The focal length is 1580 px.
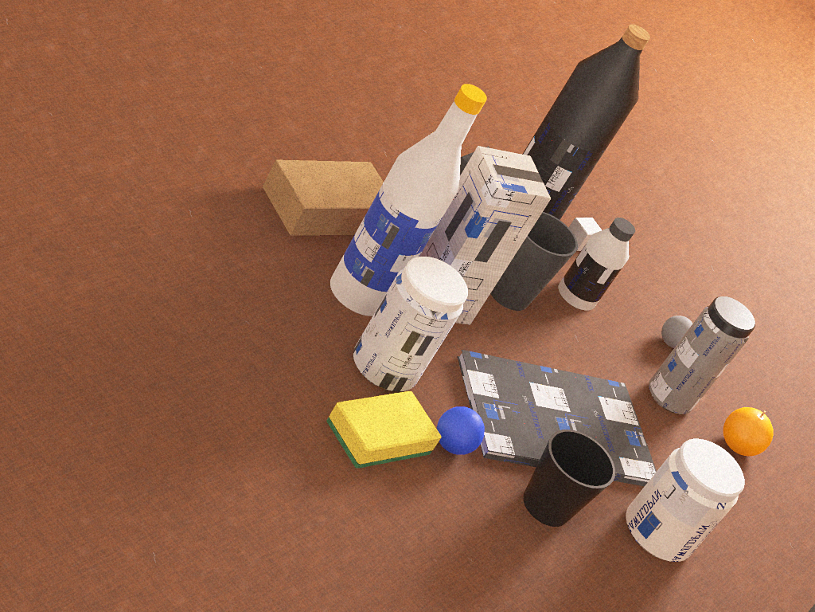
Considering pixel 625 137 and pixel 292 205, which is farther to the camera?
pixel 625 137

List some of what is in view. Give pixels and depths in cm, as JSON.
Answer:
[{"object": "sponge", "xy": [383, 429], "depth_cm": 164.0}, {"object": "jar", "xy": [411, 323], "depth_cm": 166.7}]

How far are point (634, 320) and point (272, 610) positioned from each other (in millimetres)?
777

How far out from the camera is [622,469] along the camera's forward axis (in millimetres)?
1793

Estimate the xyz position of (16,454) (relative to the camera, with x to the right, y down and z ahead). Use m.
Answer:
(-0.359, 0.136, 1.446)

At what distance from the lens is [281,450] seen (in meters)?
1.60

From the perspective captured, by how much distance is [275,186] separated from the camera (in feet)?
6.17

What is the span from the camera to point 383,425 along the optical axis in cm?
164.4

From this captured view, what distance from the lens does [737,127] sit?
2.59 m

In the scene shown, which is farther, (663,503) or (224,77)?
(224,77)

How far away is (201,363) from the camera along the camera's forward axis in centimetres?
163.8

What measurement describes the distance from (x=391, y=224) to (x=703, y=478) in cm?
43.2

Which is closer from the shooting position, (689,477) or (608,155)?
(689,477)

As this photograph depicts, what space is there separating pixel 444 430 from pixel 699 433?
0.40 meters

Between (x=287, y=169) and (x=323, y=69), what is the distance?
32.8 cm

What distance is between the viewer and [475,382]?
70.50 inches

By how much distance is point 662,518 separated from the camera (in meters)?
1.70

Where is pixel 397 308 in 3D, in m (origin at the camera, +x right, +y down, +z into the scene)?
(-0.011, 0.003, 1.670)
